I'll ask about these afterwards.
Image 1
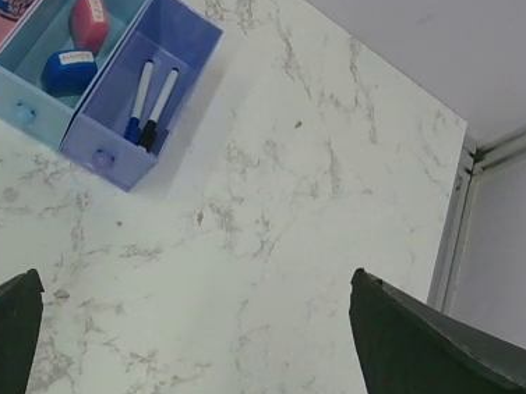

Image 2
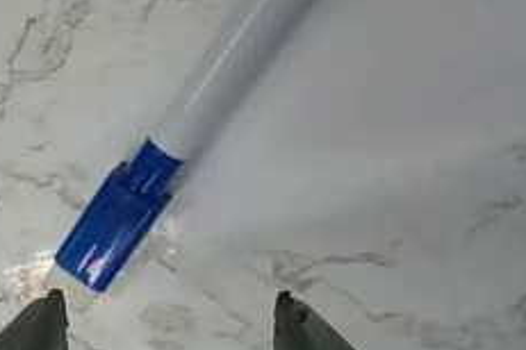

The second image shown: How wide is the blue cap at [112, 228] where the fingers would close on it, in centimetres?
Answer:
1.3 cm or so.
